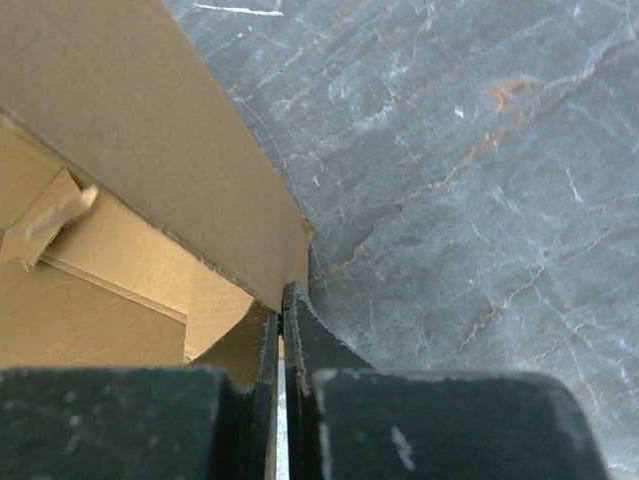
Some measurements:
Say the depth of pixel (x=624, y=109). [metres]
0.181 m
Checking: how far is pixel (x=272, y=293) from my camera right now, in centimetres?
12.1 cm
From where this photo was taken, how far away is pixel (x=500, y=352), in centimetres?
17.1 cm
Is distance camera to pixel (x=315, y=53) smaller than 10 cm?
No
